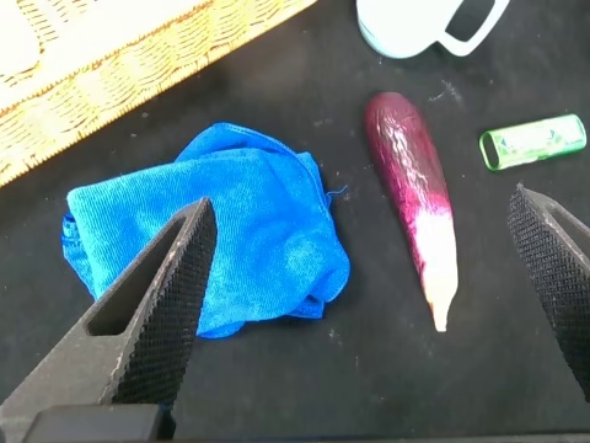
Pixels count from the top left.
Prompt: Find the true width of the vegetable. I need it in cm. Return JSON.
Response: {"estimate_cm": 3.5}

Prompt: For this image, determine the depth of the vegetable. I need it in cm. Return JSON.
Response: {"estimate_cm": 27.3}

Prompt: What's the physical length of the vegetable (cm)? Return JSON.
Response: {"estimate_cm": 15.0}

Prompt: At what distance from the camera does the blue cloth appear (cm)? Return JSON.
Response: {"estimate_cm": 23.1}

